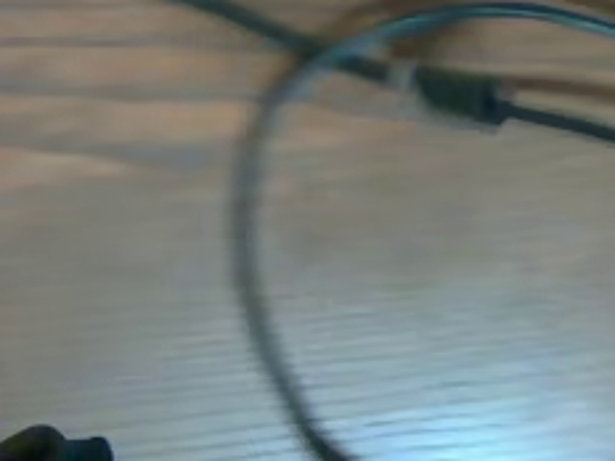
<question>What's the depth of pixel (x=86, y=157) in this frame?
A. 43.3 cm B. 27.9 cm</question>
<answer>B</answer>
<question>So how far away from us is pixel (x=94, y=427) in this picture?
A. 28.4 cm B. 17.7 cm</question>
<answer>A</answer>
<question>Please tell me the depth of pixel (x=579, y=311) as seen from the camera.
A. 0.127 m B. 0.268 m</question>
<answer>B</answer>
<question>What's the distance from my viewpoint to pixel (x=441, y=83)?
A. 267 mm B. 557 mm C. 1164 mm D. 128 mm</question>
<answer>A</answer>
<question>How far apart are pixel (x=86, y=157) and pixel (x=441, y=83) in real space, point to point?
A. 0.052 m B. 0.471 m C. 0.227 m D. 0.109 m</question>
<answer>D</answer>
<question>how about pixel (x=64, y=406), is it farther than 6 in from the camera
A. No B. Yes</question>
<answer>B</answer>
